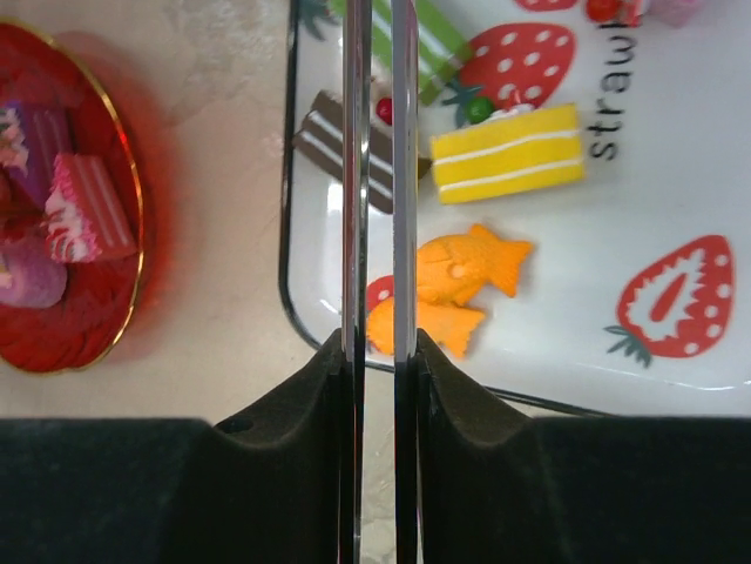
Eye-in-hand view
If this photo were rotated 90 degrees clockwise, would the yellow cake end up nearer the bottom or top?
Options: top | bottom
bottom
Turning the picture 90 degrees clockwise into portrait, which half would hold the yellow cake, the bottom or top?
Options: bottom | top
bottom
